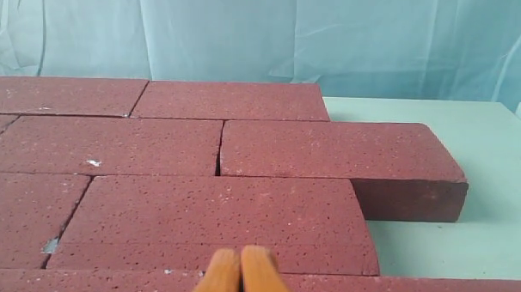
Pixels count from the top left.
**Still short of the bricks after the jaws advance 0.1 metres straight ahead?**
yep

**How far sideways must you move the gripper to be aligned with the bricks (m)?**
0.018 left

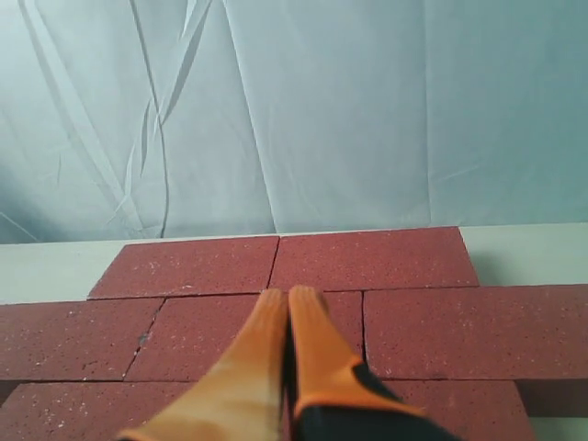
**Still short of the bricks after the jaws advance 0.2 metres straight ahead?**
yep

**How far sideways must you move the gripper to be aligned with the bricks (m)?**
0.097 right

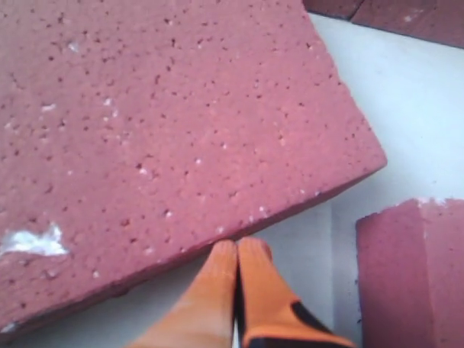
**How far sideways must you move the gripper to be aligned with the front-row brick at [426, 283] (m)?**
0.063 right

